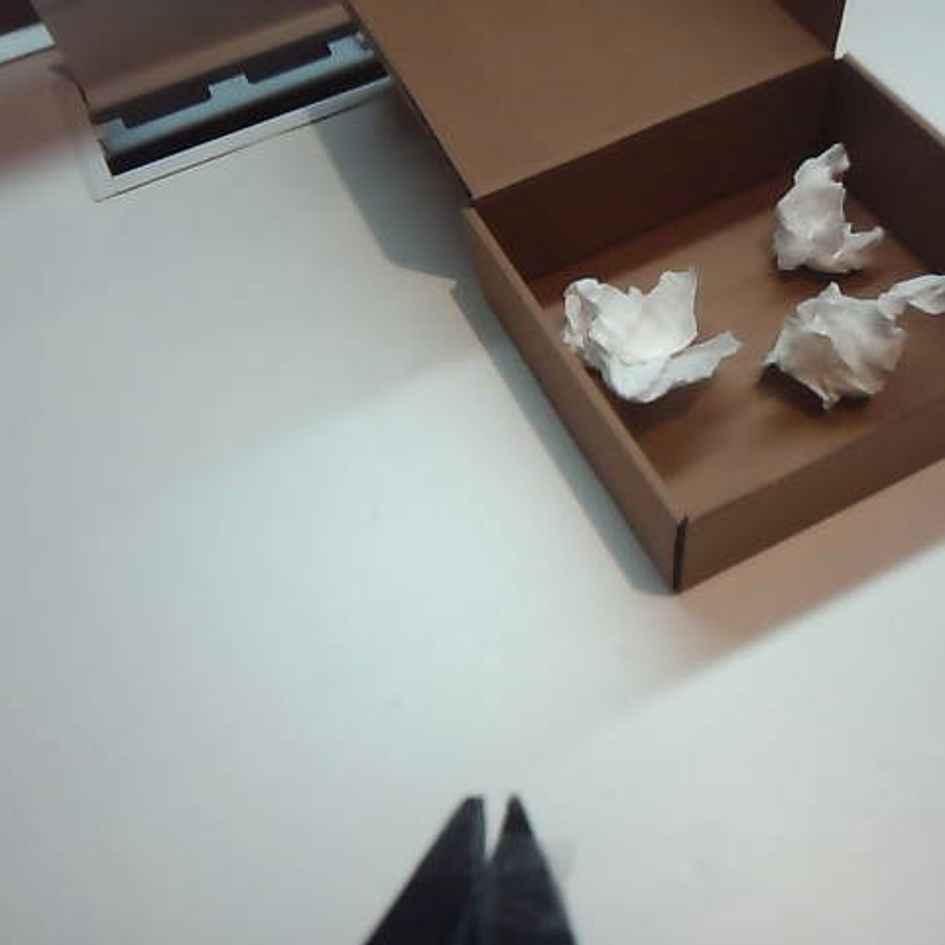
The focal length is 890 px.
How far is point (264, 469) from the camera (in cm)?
40.3
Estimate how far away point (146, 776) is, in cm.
33.7
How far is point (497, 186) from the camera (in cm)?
40.0
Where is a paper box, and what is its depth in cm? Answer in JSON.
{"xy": [861, 465], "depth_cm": 34.7}
